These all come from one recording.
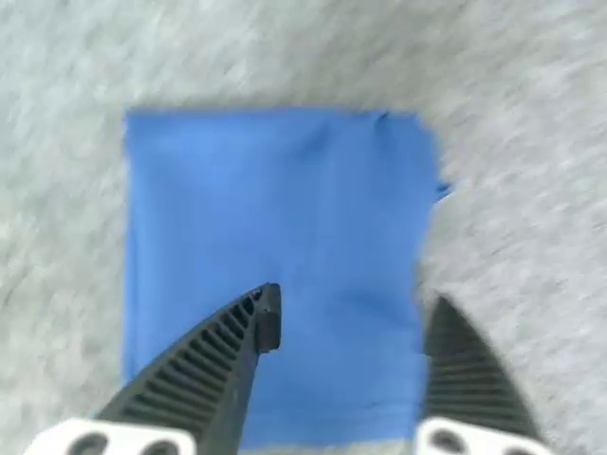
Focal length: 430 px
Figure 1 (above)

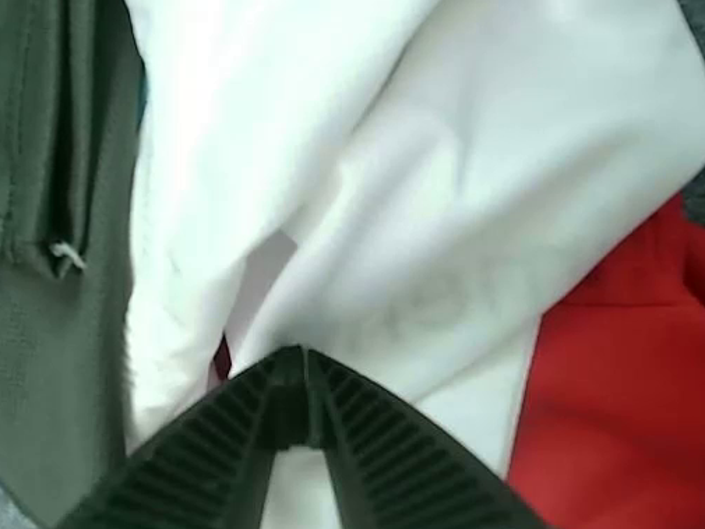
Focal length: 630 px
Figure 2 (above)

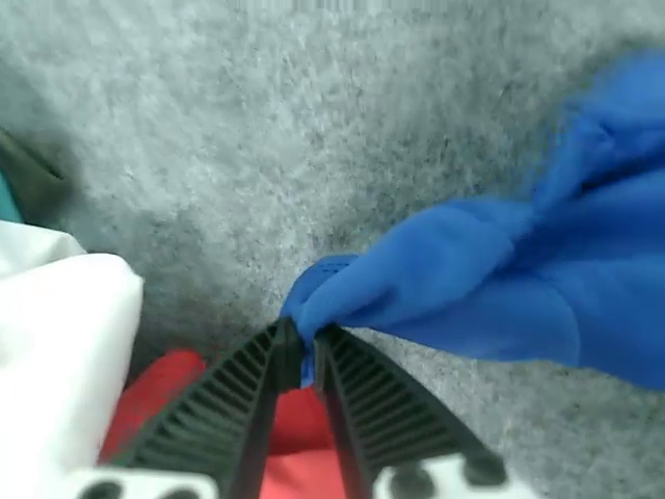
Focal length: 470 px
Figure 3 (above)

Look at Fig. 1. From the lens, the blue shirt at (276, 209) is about 19.7cm away.
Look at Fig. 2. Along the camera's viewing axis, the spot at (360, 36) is 10.8cm out.
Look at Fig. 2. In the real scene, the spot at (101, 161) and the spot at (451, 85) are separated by 7.4cm, point to point.
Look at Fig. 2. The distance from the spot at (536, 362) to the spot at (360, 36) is 8.3cm.
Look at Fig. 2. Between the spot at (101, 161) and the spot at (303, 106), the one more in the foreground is the spot at (303, 106).
